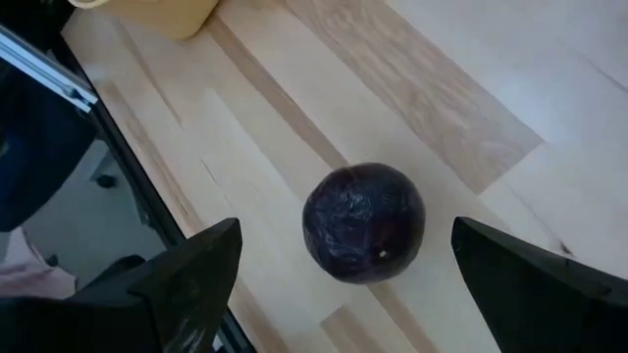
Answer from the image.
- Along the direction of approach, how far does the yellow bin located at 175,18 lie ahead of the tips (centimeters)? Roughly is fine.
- ~17 cm
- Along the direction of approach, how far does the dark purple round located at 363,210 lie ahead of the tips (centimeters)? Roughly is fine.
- ~4 cm
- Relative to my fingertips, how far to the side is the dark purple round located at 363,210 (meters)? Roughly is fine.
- 0.01 m right
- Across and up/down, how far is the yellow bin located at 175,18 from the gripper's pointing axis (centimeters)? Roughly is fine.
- 12 cm left, then 9 cm up
